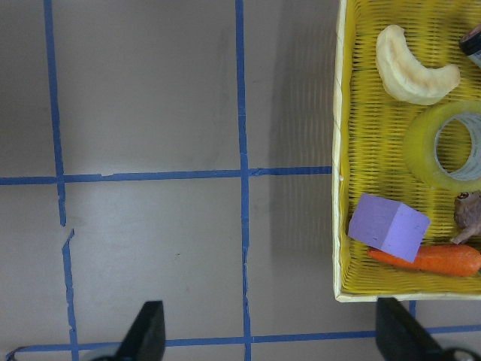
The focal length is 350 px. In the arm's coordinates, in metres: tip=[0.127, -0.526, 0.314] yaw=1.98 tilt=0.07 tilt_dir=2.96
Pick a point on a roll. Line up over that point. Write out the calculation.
Roll: at (422, 138)
Spot straight below the gripper: (244, 213)
Offset right in the picture: about 0.214 m
Offset up in the picture: about 0.092 m
Picture right, in the arm's axes = (cos(yaw), sin(yaw)) = (cos(1.98), sin(1.98)) = (-0.398, 0.917)
Picture up, in the arm's axes = (-sin(yaw), cos(yaw)) = (-0.917, -0.398)
Move = offset right * picture right + offset up * picture up = 0.214 * (-0.398, 0.917) + 0.092 * (-0.917, -0.398) = (-0.170, 0.160) m
Target = tip + move = (0.127, -0.526) + (-0.170, 0.160) = (-0.043, -0.366) m
Length of the move = sqrt((-0.170)^2 + 0.160^2) = 0.233 m
Lined up already (within 0.02 m)? 0.233 >= 0.02, so no
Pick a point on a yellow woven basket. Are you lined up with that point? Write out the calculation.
Yellow woven basket: at (371, 122)
Spot straight below the gripper: (244, 213)
Offset right in the picture: about 0.170 m
Offset up in the picture: about 0.118 m
Picture right, in the arm's axes = (cos(yaw), sin(yaw)) = (cos(1.98), sin(1.98)) = (-0.398, 0.917)
Picture up, in the arm's axes = (-sin(yaw), cos(yaw)) = (-0.917, -0.398)
Move = offset right * picture right + offset up * picture up = 0.170 * (-0.398, 0.917) + 0.118 * (-0.917, -0.398) = (-0.176, 0.109) m
Target = tip + move = (0.127, -0.526) + (-0.176, 0.109) = (-0.049, -0.417) m
Length of the move = sqrt((-0.176)^2 + 0.109^2) = 0.207 m
Lined up (within 0.02 m)? 0.207 >= 0.02, so no
